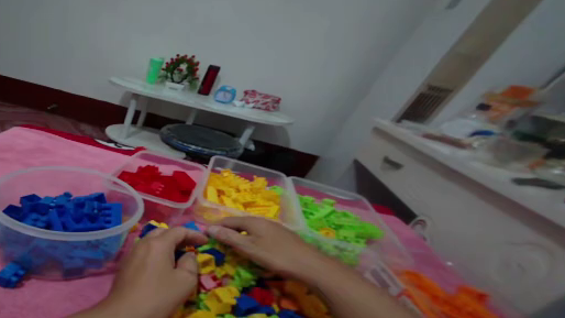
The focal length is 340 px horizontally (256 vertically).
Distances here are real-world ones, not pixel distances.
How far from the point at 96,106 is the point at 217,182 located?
6.154 feet

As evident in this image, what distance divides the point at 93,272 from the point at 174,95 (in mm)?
1720

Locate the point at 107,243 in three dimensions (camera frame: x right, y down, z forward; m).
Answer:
(-0.178, 0.120, 0.319)

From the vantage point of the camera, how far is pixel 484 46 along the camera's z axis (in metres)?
1.486

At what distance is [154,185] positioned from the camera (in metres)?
0.448

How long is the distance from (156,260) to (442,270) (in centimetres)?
50.8

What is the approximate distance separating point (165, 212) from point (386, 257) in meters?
0.305

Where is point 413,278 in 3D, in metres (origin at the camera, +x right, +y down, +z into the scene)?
(0.138, 0.180, 0.456)

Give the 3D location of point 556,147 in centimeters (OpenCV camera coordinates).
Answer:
(75.3, -3.9, 136.9)

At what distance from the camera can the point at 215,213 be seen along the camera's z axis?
0.485 meters

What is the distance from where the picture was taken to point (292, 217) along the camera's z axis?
0.513 metres

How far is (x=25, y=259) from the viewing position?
252mm

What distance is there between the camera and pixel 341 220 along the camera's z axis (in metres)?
0.591

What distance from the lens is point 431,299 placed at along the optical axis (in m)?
0.427

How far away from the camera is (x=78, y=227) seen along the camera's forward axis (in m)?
0.309

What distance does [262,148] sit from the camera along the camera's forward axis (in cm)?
207.1

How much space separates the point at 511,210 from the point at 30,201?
825mm
